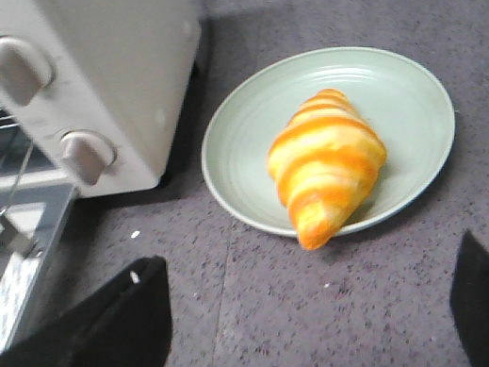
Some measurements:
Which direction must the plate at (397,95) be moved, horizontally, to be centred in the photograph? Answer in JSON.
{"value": "left"}
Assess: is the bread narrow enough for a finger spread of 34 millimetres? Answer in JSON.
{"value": false}
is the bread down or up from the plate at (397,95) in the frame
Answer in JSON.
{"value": "down"}
